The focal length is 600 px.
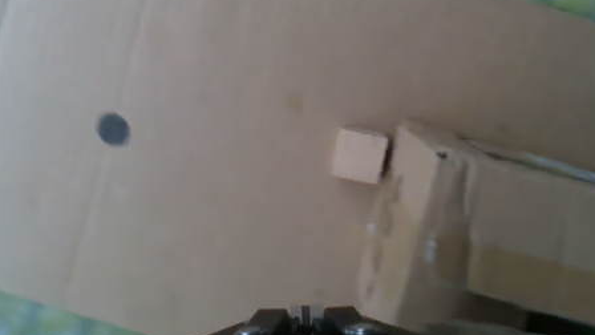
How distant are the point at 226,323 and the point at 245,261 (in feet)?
0.145

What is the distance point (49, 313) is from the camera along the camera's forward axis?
1.366ft

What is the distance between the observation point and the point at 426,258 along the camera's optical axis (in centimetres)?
23.6

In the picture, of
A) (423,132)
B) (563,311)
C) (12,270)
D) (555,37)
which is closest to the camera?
(563,311)

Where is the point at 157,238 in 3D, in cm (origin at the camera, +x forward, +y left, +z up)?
(40.0, 9.2, -4.7)

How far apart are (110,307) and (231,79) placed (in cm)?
17.4

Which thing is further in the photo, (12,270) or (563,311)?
(12,270)

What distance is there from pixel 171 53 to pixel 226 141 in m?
0.065

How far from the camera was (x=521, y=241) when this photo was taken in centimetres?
23.7

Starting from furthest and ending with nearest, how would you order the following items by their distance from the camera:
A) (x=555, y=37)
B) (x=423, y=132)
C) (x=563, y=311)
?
(x=555, y=37), (x=423, y=132), (x=563, y=311)

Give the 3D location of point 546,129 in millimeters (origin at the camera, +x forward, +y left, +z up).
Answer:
(374, -157, 24)

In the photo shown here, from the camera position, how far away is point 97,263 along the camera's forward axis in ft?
1.330

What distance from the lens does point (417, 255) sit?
0.798 feet

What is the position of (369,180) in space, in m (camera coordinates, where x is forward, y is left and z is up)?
(0.358, -0.043, -0.008)

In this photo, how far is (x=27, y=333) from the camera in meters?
0.419

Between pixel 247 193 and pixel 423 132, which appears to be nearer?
pixel 423 132

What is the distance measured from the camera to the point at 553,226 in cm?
23.9

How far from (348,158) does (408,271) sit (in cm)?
12.2

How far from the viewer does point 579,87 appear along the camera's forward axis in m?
0.369

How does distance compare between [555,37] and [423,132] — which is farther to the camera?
[555,37]

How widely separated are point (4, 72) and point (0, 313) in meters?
0.162

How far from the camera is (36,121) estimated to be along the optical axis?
0.391m

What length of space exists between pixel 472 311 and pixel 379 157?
13.0 centimetres
